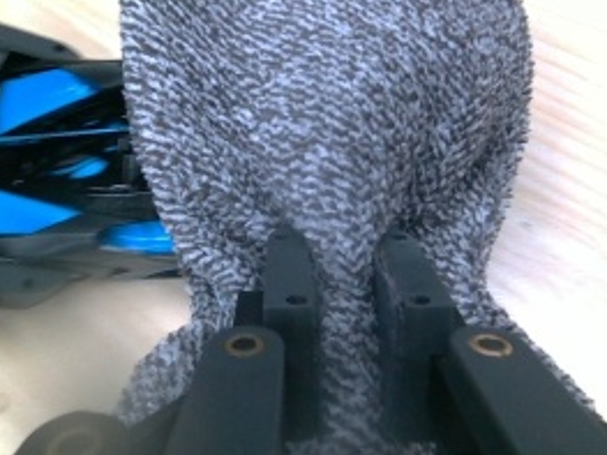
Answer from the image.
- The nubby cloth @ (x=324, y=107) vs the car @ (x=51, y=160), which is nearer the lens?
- the nubby cloth
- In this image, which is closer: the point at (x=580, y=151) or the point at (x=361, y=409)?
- the point at (x=361, y=409)
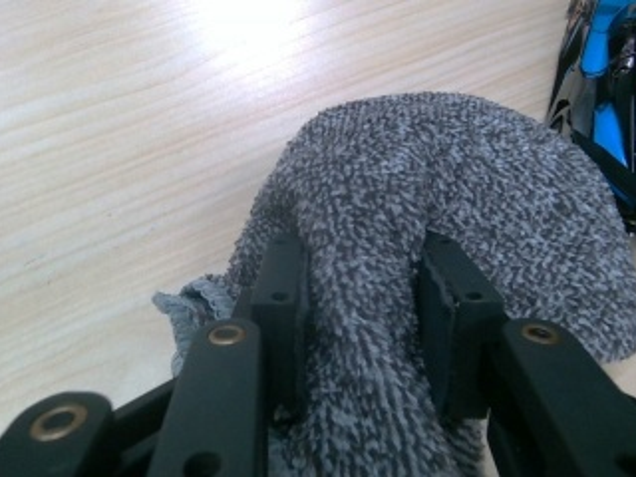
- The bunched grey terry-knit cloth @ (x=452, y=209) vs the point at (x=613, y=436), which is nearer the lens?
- the point at (x=613, y=436)
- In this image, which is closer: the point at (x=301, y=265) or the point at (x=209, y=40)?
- the point at (x=301, y=265)
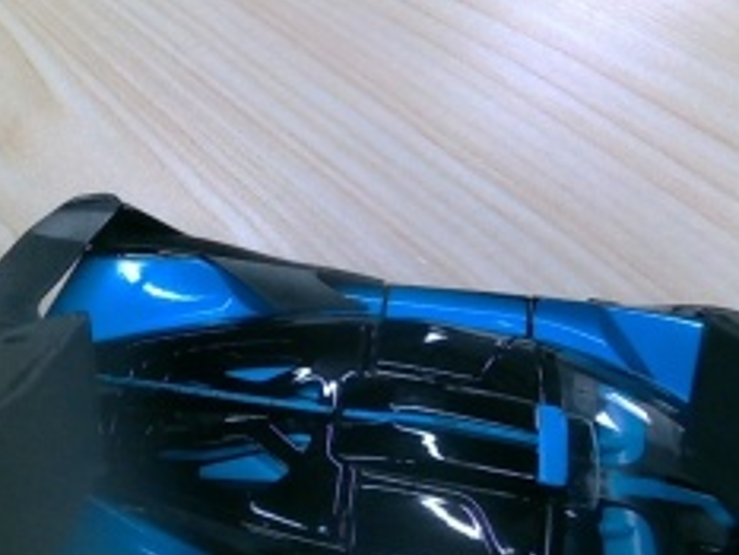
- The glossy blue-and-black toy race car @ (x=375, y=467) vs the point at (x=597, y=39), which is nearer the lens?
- the glossy blue-and-black toy race car @ (x=375, y=467)
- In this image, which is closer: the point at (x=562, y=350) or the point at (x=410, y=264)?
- the point at (x=562, y=350)
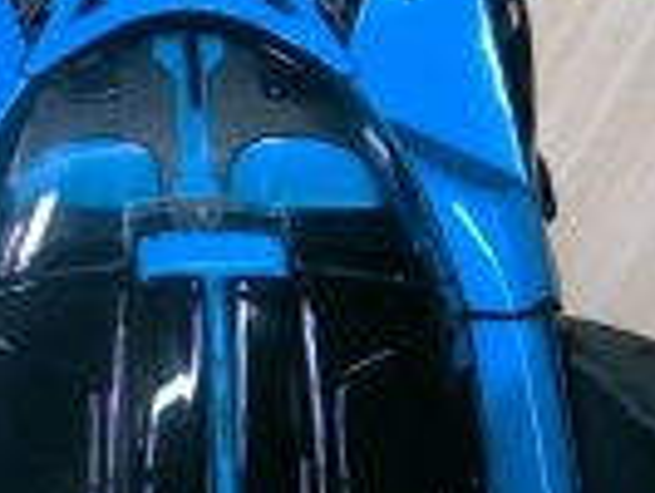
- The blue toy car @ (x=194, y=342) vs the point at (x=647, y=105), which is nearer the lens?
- the blue toy car @ (x=194, y=342)
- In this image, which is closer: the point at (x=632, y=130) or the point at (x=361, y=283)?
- the point at (x=361, y=283)
